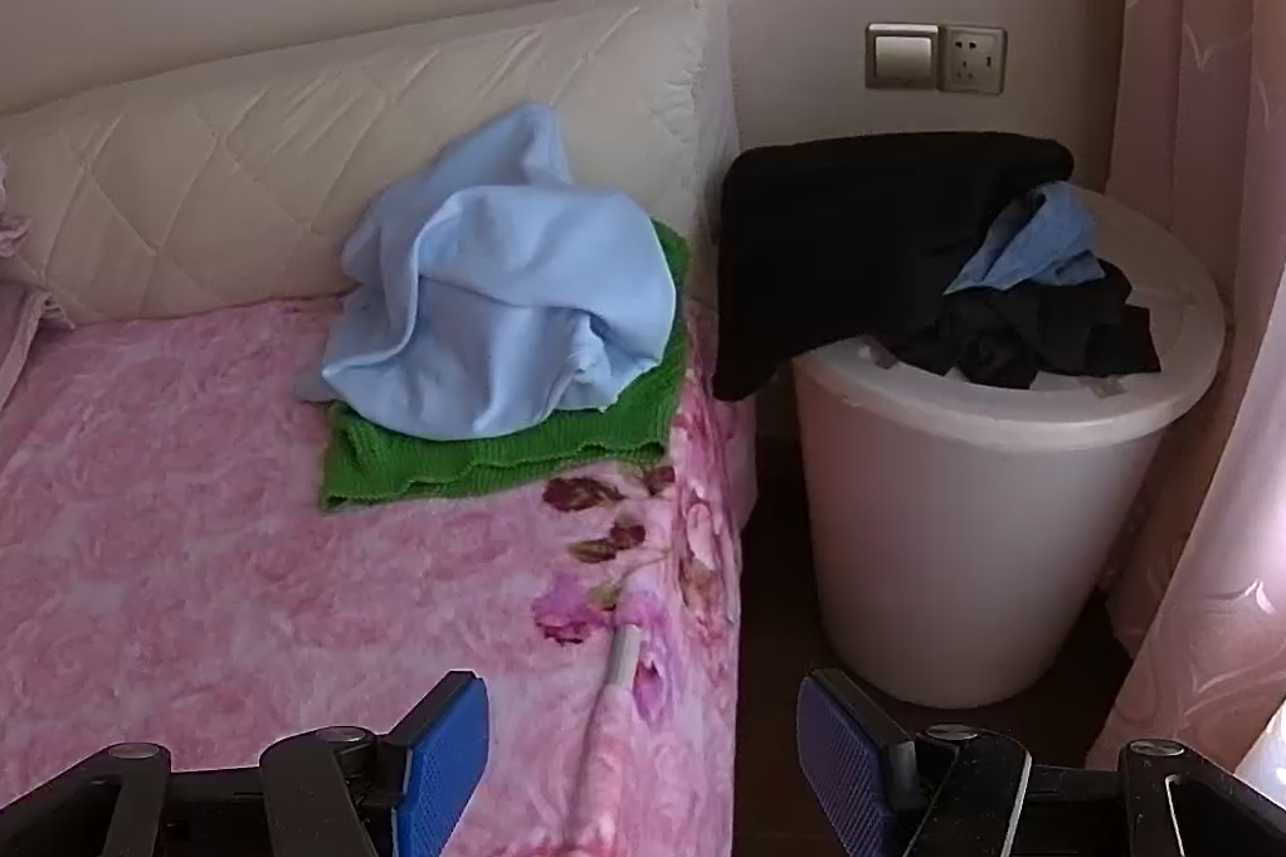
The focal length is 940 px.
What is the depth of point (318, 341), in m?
1.034
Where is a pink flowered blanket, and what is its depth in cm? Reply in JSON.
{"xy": [135, 568], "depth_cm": 82.2}
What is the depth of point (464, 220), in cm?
79.3
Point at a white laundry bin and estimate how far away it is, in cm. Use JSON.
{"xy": [967, 510], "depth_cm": 90.8}
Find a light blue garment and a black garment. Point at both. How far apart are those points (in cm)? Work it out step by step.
Light blue garment: at (512, 295), depth ≈ 77.0 cm
Black garment: at (1029, 329), depth ≈ 79.4 cm
Offset across the image ≈ 45.8 cm
Depth offset = 79.4 - 77.0 = 2.4 cm
Total distance = √(offset across the image² + depth offset²) = √(45.8² + 2.4²) = 45.9 cm
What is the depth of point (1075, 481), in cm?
85.8
